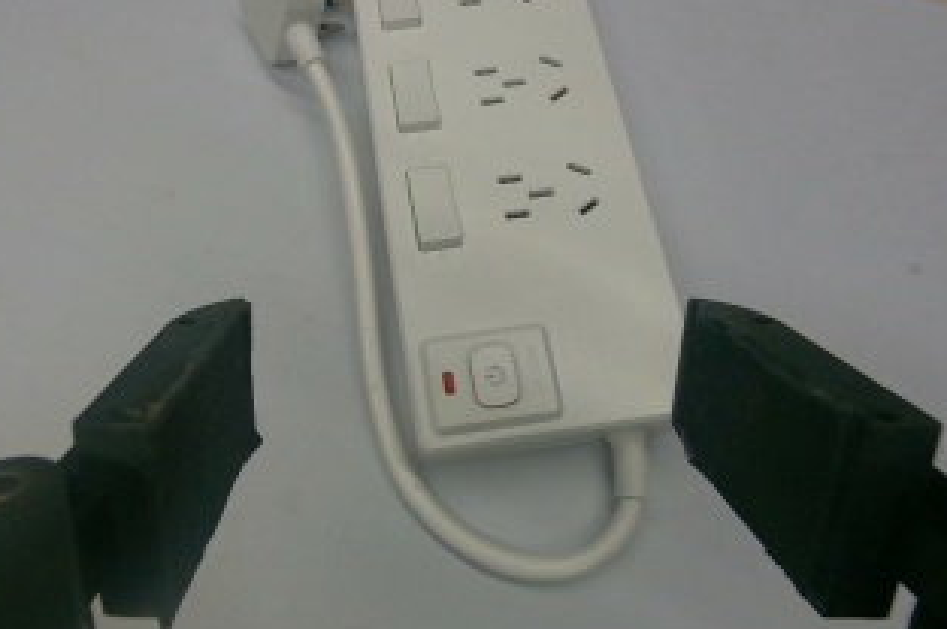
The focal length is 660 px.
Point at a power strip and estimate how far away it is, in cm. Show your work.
Pixel: (530, 288)
Endpoints: (382, 201), (637, 168)
Size in the image = √((637 − 382)² + (201 − 168)²) = 257 px
Real size ≈ 8.4 cm
Depth = focal length × real size ÷ size in the image = 660 × 8.4 ÷ 257 = 21.6 cm
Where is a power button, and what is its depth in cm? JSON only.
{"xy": [497, 382], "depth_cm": 19.0}
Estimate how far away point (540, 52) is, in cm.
23.2
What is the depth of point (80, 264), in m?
0.236
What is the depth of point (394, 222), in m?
0.211
